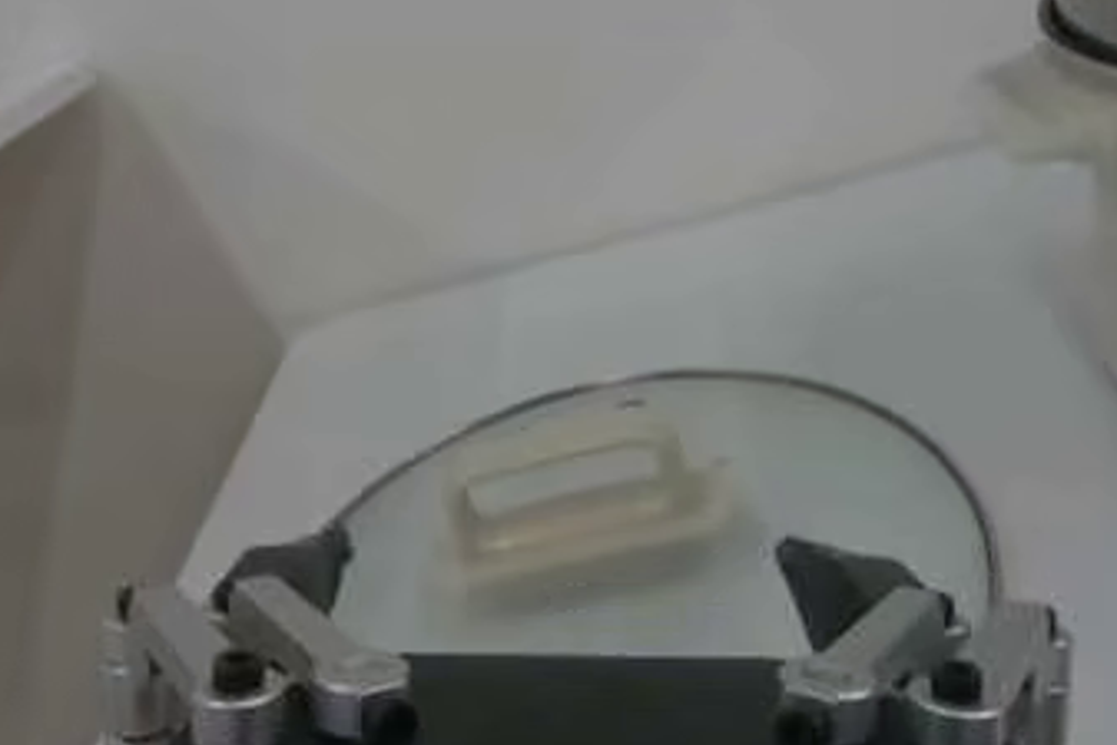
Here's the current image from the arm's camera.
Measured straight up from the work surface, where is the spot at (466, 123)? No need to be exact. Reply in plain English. Its height is 10 centimeters.
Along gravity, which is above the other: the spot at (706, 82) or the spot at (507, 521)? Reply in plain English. It's the spot at (706, 82).
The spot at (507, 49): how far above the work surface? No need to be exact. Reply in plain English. Its height is 13 centimeters.
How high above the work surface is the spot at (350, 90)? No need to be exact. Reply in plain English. It's 14 centimeters up.
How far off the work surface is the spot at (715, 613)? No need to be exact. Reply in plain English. Its height is 0 centimeters.
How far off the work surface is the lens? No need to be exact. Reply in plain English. It's 28 centimeters up.
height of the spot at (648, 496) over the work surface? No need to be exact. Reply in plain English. It's 4 centimeters up.
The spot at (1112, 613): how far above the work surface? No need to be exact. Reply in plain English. Its height is 0 centimeters.
